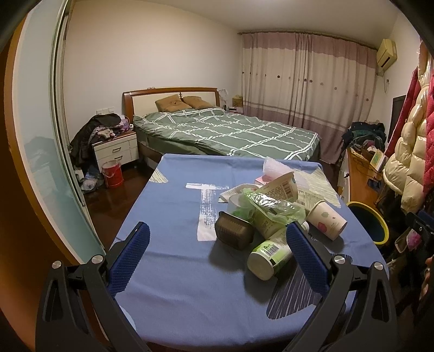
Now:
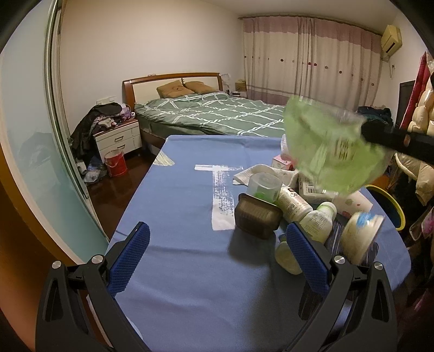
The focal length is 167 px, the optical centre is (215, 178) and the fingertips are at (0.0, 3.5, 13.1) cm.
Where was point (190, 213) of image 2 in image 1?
[179, 226]
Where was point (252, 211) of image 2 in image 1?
[228, 226]
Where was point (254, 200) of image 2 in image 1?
[230, 217]
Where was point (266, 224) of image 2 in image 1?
[240, 237]
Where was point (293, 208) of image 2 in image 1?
[266, 224]
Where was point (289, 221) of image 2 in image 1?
[264, 234]
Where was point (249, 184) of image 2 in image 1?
[229, 203]
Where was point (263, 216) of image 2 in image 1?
[237, 230]
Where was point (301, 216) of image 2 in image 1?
[273, 231]
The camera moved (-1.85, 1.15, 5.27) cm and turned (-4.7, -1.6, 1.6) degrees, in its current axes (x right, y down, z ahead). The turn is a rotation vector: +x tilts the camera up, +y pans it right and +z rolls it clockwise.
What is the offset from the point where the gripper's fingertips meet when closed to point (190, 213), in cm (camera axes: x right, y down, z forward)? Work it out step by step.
Same point in image 1: (179, 226)
Lens distortion: small
Corrected for the turn = (179, 226) rotated by (4.7, 1.6, -1.6) degrees = (186, 212)
Parallax in x = 186 - 190 = -4 px, too small to triangulate
Depth: about 28.6 cm
Right of the camera = (x - centre x) * depth / focal length = (190 - 215) * 28.6 / 167 = -4.3 cm
Down from the camera = (y - centre y) * depth / focal length = (213 - 178) * 28.6 / 167 = 6.0 cm
Offset = (right, down, depth) - fingertips = (-4.3, 6.0, 28.6) - (0.0, 3.5, 13.1) = (-4.3, 2.5, 15.5) cm
Between the fingers? no
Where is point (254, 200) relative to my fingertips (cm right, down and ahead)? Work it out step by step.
Same point in image 1: (230, 217)
Lens distortion: small
Corrected for the turn = (230, 217) rotated by (4.7, 1.6, -1.6) degrees = (235, 202)
Parallax in x = 235 - 254 = -19 px
Pixels from centre = 235 - 215 = 20 px
Depth = (focal length * move right - pixels from centre * move ahead) / parallax = (167 * (-1.85) - 20 * 5.27) / (-19) = (-308.95 - 105.4) / (-19) = -414.35 / (-19) = 21.8 cm
Right of the camera: about 5.2 cm
Down from the camera: about 3.0 cm
Offset = (right, down, depth) - fingertips = (5.2, 3.0, 21.8) - (0.0, 3.5, 13.1) = (5.2, -0.5, 8.7) cm
Between the fingers? no
